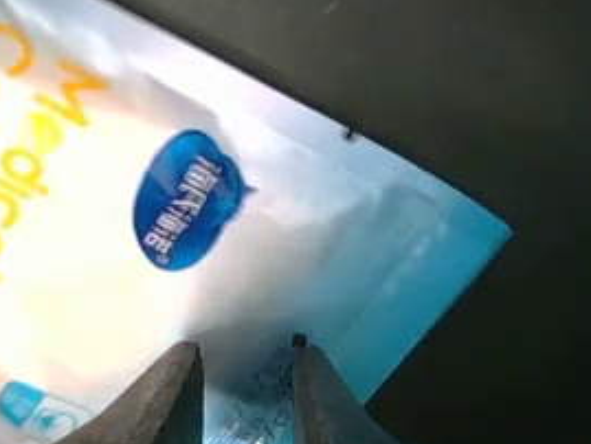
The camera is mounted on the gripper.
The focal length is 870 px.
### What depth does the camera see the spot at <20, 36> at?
0.130 meters.

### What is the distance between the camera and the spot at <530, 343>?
0.151 meters.

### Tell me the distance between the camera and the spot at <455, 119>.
0.140 meters.

